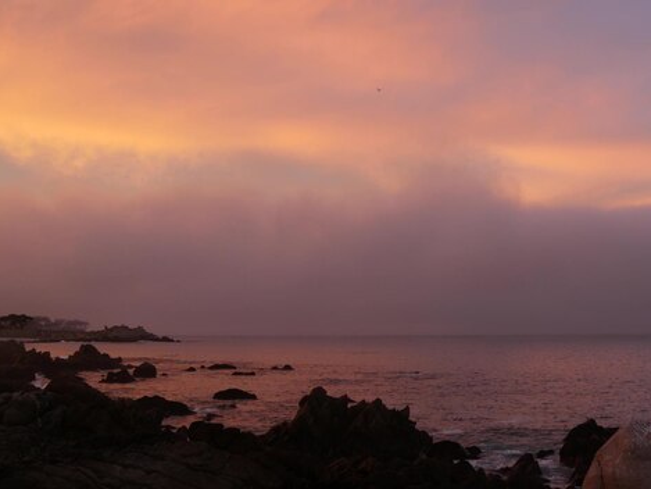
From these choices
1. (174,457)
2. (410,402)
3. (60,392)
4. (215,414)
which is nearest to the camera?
(174,457)

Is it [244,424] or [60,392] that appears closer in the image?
[60,392]

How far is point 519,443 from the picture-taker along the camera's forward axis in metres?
42.0

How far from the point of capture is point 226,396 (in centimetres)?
6339

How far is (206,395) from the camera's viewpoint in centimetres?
6783

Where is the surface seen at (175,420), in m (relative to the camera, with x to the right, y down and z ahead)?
(-10.51, 12.38, 49.37)

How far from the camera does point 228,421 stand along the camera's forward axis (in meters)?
49.2

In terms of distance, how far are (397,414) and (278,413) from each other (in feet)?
64.7

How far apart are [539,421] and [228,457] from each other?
118ft

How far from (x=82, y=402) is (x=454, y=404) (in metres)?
41.5

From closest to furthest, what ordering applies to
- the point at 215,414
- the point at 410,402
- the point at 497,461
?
1. the point at 497,461
2. the point at 215,414
3. the point at 410,402

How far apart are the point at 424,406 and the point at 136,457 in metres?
44.2

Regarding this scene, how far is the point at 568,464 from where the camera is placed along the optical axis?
3517cm

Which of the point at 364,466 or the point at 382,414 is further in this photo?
the point at 382,414

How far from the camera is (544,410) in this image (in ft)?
197

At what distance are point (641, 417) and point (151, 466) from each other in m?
49.4

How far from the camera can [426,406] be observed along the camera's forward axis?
2471 inches

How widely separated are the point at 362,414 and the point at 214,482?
15902mm

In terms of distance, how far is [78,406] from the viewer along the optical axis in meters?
26.7

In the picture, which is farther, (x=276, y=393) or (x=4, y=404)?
(x=276, y=393)

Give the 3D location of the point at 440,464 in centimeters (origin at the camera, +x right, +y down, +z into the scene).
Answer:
(437, 835, 2602)

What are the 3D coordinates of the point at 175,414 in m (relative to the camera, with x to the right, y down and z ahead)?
(-10.93, 12.47, 51.36)

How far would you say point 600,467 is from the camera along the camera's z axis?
60.8 ft
